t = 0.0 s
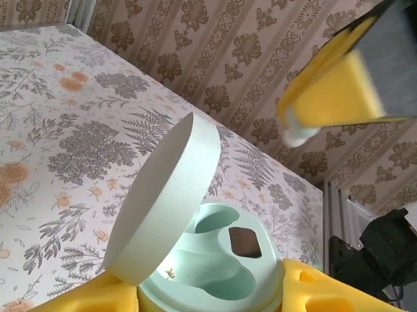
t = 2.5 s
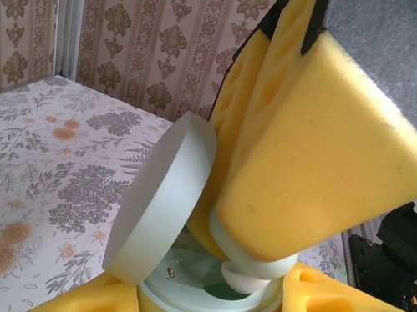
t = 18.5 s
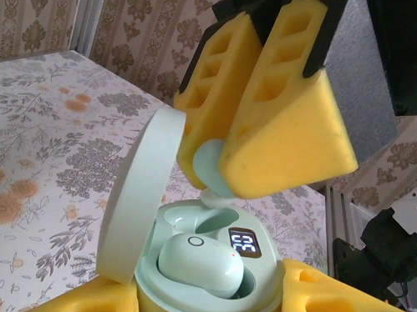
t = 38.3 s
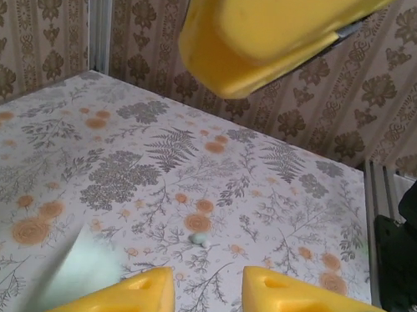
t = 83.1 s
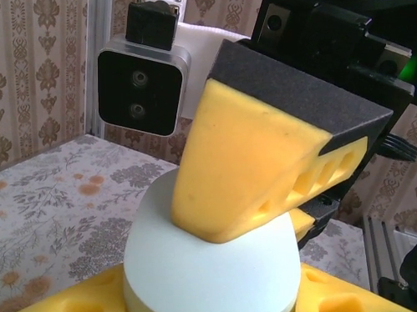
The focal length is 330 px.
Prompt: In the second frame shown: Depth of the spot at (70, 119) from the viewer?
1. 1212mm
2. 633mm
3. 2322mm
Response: 2. 633mm

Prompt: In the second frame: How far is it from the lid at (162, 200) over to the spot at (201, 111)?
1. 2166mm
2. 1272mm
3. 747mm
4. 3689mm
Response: 3. 747mm

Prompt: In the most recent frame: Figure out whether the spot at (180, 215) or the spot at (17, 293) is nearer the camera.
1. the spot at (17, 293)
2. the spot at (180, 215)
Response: 2. the spot at (180, 215)

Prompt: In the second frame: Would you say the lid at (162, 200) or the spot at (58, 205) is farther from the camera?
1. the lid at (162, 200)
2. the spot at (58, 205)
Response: 2. the spot at (58, 205)

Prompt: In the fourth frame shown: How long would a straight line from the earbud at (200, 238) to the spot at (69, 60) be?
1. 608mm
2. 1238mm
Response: 1. 608mm

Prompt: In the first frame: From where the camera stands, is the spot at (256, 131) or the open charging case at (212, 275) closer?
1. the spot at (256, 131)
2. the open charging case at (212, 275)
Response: 2. the open charging case at (212, 275)

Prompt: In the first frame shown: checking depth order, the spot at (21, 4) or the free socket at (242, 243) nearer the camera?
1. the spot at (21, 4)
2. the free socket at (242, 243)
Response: 2. the free socket at (242, 243)

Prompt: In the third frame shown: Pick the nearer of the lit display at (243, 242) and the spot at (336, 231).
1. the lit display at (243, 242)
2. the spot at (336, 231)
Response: 1. the lit display at (243, 242)

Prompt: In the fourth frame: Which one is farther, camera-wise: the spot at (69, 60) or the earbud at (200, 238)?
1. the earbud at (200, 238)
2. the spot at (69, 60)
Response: 2. the spot at (69, 60)

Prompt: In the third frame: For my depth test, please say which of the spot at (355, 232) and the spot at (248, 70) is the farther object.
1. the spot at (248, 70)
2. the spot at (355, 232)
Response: 2. the spot at (355, 232)

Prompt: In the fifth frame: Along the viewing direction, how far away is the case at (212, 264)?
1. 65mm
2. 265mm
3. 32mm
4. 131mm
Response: 1. 65mm

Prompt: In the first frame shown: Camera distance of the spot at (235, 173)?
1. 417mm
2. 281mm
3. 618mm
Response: 3. 618mm

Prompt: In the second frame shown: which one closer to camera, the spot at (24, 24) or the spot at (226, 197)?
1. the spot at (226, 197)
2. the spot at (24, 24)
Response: 1. the spot at (226, 197)

